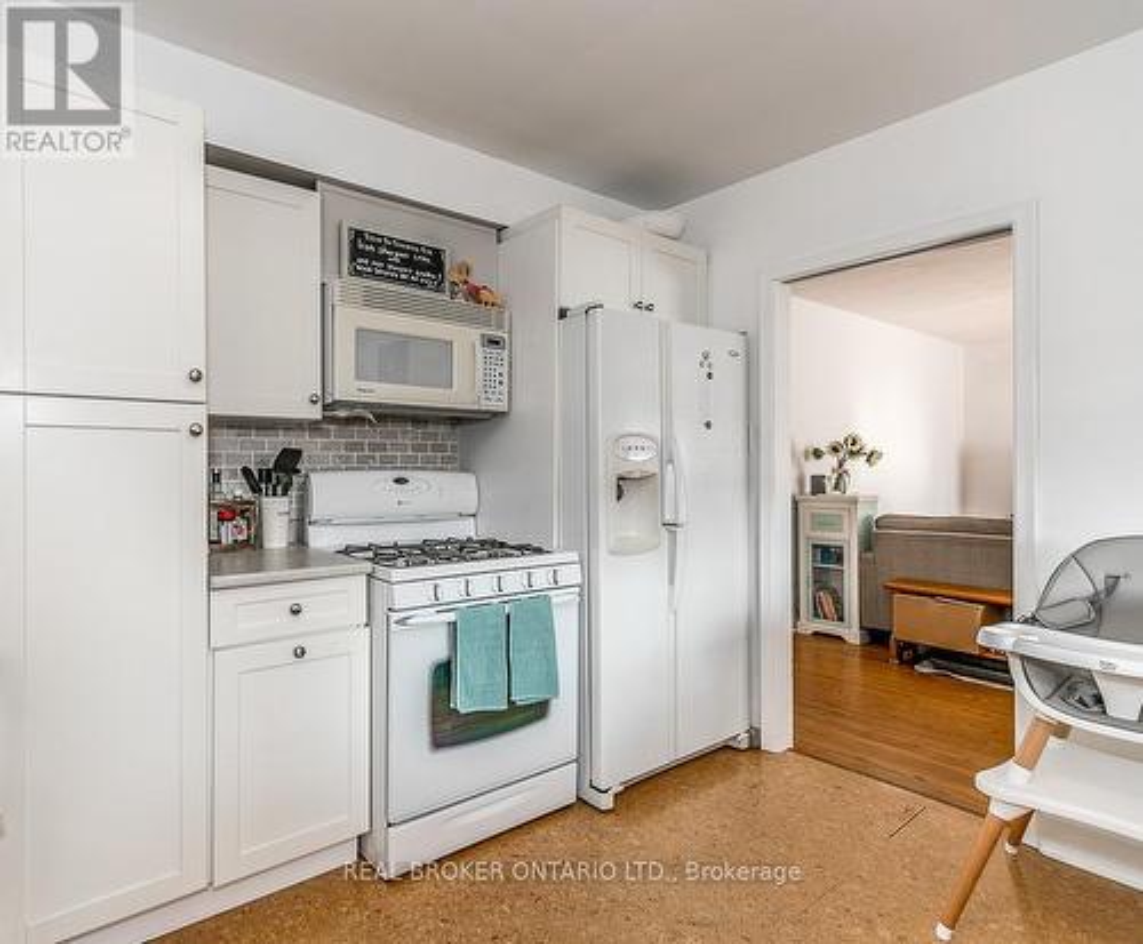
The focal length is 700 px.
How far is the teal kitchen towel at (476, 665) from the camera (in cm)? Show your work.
Edges: (478, 604), (478, 713)
Real span: about 34.8 cm
Span in the image = 713 - 604 = 109 px
Distance = focal length * real span / span in the image = 700 * 34.8 / 109 = 223.5 cm
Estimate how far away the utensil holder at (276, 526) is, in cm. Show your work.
Edges: (274, 496), (274, 550)
Real span: about 19.6 cm
Span in the image = 550 - 496 = 54 px
Distance = focal length * real span / span in the image = 700 * 19.6 / 54 = 254.1 cm
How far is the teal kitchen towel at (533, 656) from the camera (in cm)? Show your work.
Edges: (531, 597), (534, 704)
Real span: about 36.5 cm
Span in the image = sqrt((534 - 531)^2 + (704 - 597)^2) = 107 px
Distance = focal length * real span / span in the image = 700 * 36.5 / 107 = 238.8 cm
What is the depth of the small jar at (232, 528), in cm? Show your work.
Edges: (230, 505), (230, 546)
Real span: about 14.5 cm
Span in the image = 546 - 505 = 41 px
Distance = focal length * real span / span in the image = 700 * 14.5 / 41 = 247.6 cm
